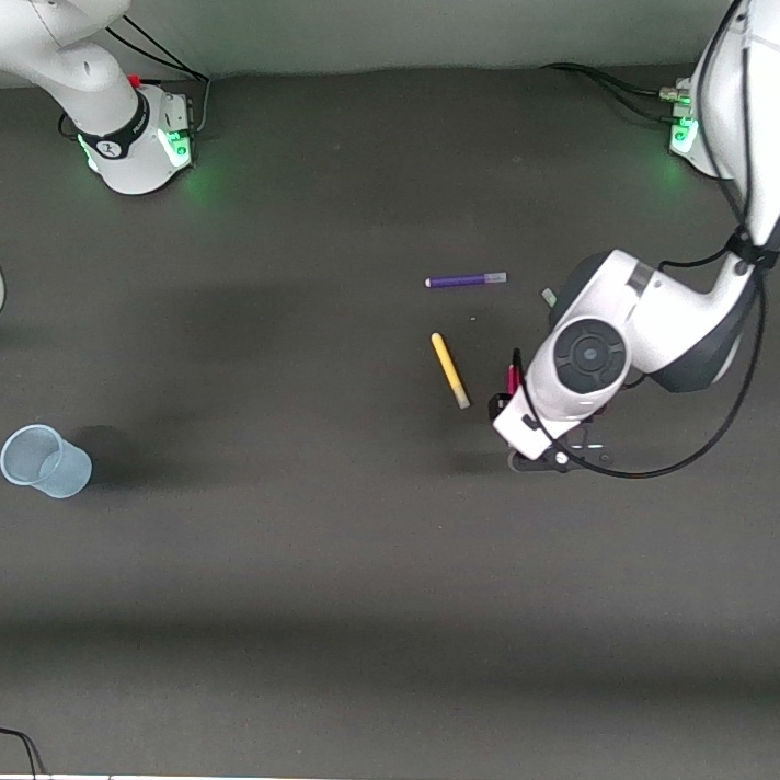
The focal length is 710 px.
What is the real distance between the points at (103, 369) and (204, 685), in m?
0.517
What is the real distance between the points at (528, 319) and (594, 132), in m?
0.388
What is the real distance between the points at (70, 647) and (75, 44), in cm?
87.4
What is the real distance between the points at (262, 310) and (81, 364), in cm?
30.3
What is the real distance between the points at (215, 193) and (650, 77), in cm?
81.7
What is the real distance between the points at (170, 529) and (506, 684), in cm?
52.9
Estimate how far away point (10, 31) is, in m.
0.932
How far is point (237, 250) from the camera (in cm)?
122.0
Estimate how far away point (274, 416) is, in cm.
111.2
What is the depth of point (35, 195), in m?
1.278
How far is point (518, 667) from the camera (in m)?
0.971
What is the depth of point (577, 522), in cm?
103.6
